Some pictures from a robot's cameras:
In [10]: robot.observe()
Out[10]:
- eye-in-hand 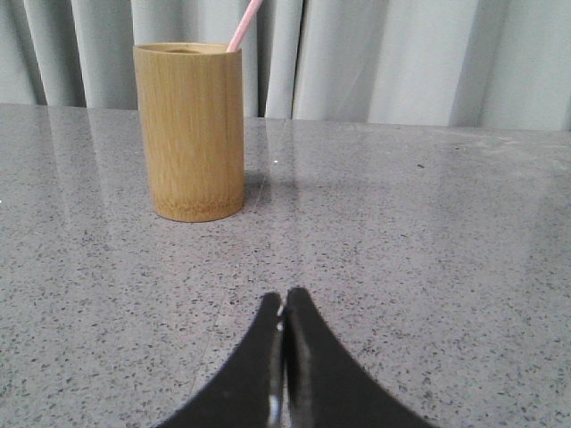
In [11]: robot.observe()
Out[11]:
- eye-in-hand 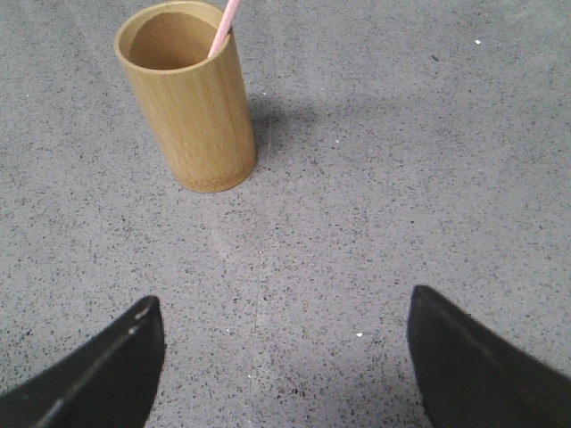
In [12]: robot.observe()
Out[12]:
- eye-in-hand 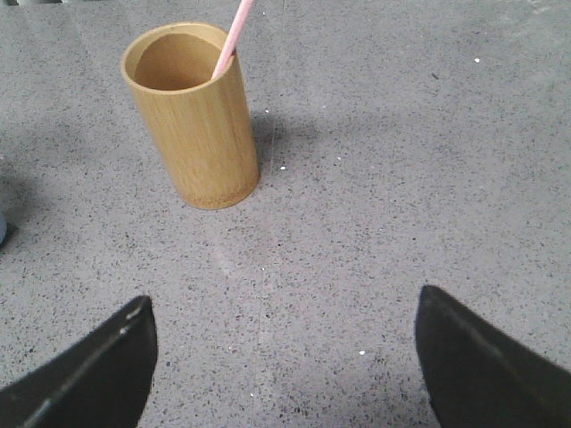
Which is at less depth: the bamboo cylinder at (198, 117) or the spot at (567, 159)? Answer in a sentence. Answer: Looking at the bamboo cylinder at (198, 117) and the spot at (567, 159), the camera sits closer to the bamboo cylinder at (198, 117).
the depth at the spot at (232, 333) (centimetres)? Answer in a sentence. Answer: The image puts the spot at (232, 333) at a depth of 31.7 centimeters.
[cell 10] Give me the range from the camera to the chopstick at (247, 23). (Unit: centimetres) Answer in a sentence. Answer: The chopstick at (247, 23) has a depth from the camera of 31.9 centimeters.
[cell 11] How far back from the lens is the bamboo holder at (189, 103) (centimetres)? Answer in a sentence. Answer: From the lens, the bamboo holder at (189, 103) is about 29.4 centimeters away.
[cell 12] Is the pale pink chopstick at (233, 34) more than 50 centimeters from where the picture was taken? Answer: no
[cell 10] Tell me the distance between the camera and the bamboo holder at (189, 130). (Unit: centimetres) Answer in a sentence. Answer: The distance from the camera to the bamboo holder at (189, 130) comes out to 31.7 centimeters.
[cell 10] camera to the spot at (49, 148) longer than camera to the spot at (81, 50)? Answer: no
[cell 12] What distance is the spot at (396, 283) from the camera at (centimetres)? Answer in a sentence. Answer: The estimated depth of the spot at (396, 283) from the camera is 33.1 centimeters.
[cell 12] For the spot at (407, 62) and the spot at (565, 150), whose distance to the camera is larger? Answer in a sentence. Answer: Of the spot at (407, 62) and the spot at (565, 150), the one with the larger depth is the spot at (407, 62).
